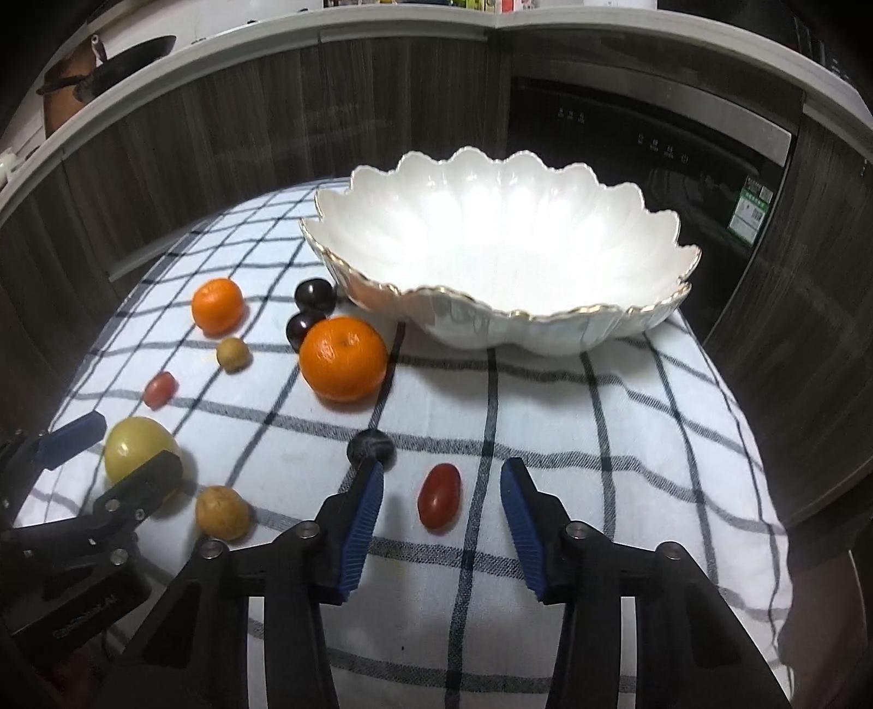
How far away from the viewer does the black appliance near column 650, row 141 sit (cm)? 33.5
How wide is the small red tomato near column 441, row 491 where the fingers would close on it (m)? 0.017
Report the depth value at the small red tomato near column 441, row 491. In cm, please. 13.1
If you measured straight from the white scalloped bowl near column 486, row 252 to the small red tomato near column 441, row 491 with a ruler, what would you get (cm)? 21.0
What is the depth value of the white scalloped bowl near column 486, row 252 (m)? 0.271
